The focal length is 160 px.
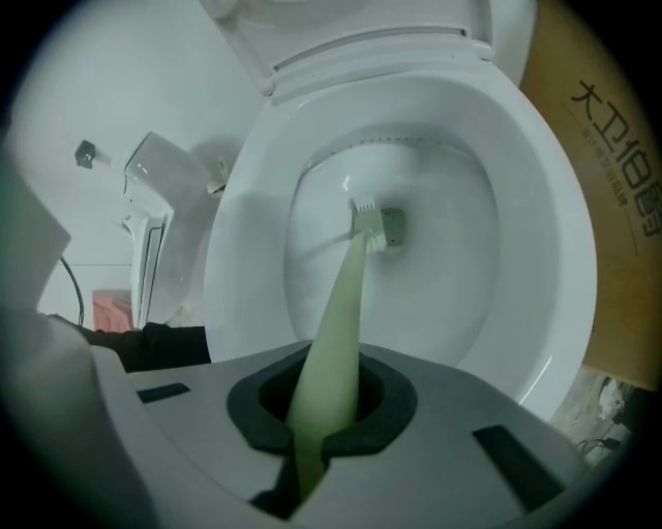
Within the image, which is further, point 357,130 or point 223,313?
point 357,130

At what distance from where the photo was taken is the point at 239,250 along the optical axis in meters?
0.140

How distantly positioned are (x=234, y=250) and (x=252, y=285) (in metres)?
0.039

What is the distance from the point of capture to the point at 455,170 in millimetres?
172

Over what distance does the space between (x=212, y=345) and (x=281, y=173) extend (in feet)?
0.694

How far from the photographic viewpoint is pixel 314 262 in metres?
0.250

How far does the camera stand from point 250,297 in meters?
0.140

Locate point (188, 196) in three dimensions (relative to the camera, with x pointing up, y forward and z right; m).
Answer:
(0.234, 0.426, -0.506)

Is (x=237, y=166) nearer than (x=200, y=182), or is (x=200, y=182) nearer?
(x=237, y=166)

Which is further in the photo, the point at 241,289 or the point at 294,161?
the point at 294,161

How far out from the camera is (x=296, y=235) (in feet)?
0.787

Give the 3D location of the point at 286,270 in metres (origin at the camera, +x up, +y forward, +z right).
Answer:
(-0.012, 0.205, -0.058)

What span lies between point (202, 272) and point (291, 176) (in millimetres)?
649

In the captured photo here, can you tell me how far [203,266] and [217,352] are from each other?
0.643 m

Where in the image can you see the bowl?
(538,259)

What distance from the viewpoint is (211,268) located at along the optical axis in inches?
5.38

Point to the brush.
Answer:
[347, 301]

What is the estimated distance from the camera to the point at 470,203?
16.9 centimetres

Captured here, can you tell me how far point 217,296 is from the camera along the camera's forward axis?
0.128m
